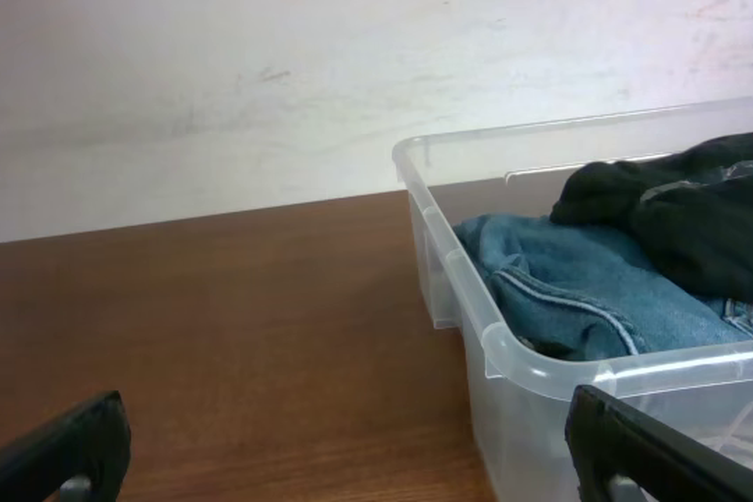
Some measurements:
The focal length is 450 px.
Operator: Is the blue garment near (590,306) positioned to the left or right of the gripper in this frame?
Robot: Right
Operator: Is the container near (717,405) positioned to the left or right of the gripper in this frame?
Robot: Right
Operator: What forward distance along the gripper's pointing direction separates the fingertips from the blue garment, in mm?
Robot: About 92 millimetres
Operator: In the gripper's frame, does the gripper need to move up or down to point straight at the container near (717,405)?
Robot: Down
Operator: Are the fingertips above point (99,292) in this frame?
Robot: No
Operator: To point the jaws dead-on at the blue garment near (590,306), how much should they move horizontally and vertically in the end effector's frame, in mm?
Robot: Right 102 millimetres, then down 33 millimetres
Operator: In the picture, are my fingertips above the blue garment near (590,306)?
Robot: No
